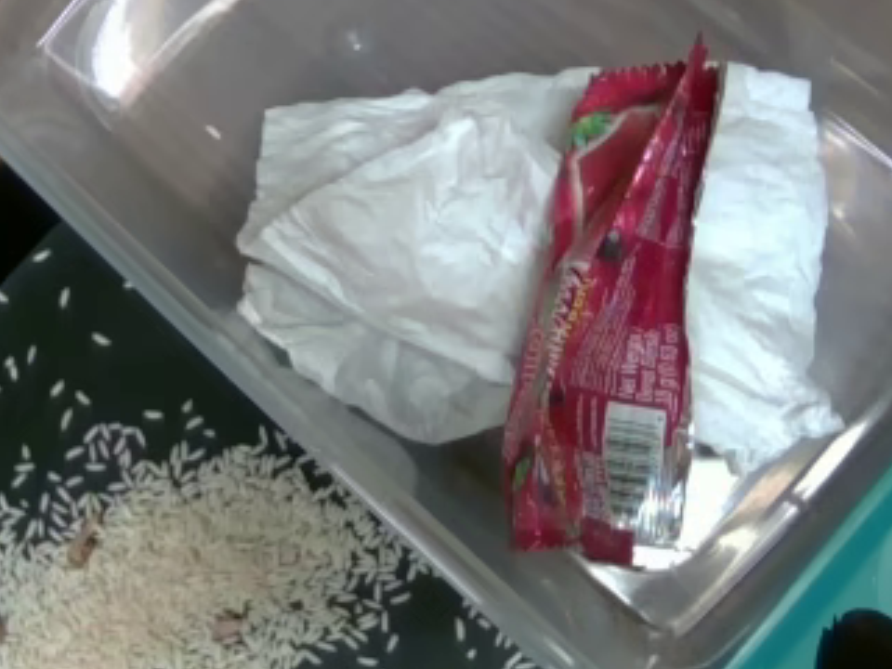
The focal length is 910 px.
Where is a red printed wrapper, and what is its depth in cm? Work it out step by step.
Position in the image: (600, 394)
Edges: (586, 557), (627, 71)
Size in pixels = sqrt((627 - 586)^2 + (557 - 71)^2) = 488 px
Real size ≈ 12.9 cm
Depth = focal length * real size / size in pixels = 910 * 12.9 / 488 = 24.1 cm
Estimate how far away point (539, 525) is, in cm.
19.9
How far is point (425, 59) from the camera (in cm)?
30.3
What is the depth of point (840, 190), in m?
0.281
